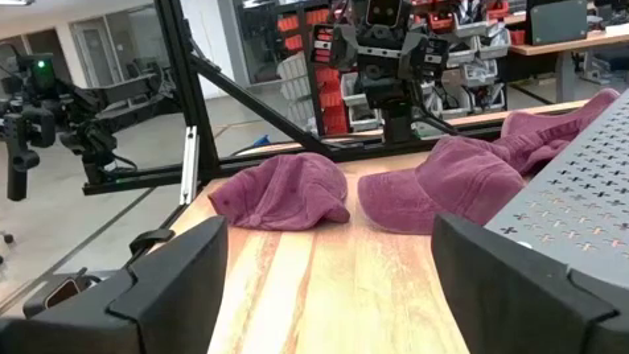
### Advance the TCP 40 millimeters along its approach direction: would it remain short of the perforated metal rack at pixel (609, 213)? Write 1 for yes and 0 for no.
1

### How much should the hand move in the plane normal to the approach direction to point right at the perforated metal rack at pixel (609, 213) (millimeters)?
145 millimeters right; 40 millimeters down.

